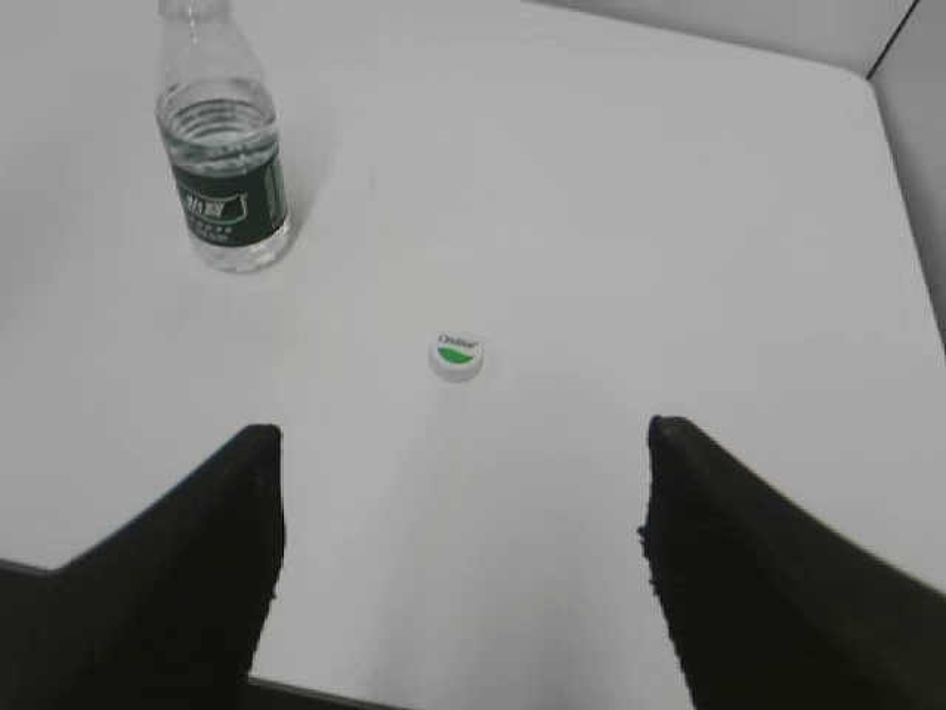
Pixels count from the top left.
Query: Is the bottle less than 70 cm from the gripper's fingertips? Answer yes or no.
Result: yes
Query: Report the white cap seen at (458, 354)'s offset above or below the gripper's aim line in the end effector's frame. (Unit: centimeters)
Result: down: 11.5
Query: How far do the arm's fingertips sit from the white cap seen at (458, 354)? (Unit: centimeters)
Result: 29.9
